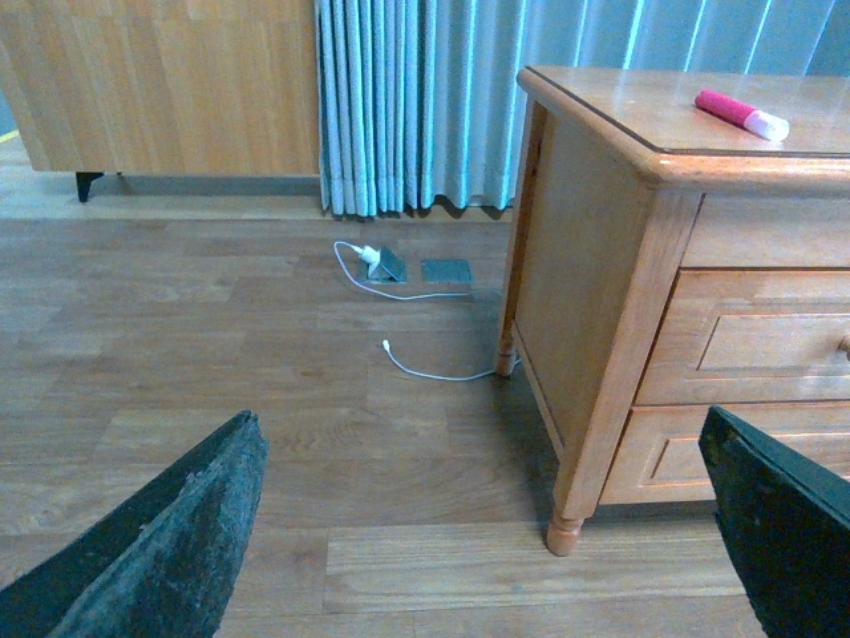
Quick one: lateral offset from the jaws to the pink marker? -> Right 250 mm.
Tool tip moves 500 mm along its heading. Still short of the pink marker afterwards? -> No.
